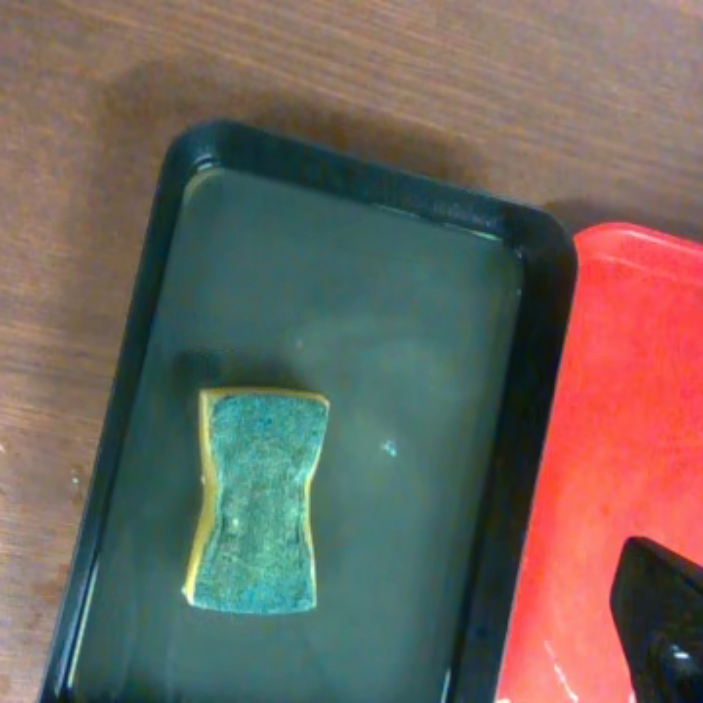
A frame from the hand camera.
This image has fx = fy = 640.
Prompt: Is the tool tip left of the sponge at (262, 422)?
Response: no

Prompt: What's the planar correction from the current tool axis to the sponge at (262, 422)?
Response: left 1.8 cm and down 7.4 cm

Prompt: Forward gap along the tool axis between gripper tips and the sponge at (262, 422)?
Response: about 15.9 cm

